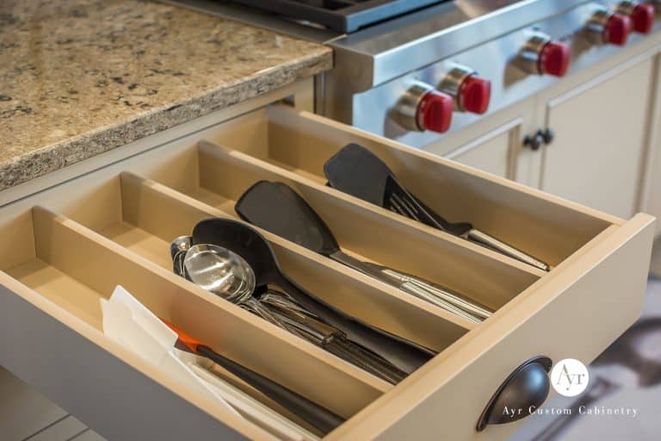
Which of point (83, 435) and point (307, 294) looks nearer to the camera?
point (307, 294)

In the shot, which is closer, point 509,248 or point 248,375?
point 248,375

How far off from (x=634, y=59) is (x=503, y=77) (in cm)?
47

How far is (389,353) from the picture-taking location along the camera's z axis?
2.40 feet

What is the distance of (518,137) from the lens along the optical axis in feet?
4.76

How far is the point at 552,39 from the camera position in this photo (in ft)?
4.60

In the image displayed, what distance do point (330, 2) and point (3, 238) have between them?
23.2 inches

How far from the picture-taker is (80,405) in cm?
73

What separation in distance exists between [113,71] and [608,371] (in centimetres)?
118

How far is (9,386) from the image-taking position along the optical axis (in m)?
0.92

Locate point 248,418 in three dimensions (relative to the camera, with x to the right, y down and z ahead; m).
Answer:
(-0.06, 0.14, 0.66)

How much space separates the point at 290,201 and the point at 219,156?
0.41ft

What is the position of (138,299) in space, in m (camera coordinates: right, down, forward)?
(-0.17, 0.07, 0.81)

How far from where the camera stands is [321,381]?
672 mm

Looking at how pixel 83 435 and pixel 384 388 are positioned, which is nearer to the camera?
pixel 384 388

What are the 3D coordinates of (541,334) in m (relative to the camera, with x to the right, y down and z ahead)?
(0.17, 0.09, 0.71)

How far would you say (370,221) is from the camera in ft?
2.97

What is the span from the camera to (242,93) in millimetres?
1021

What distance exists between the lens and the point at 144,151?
976 mm

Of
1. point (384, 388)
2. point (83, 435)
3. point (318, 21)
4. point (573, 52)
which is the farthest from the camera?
point (573, 52)

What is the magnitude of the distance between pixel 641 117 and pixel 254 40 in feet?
3.07

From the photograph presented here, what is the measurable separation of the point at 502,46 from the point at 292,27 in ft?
1.03

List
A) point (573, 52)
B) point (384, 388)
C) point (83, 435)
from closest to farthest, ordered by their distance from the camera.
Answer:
point (384, 388) → point (83, 435) → point (573, 52)
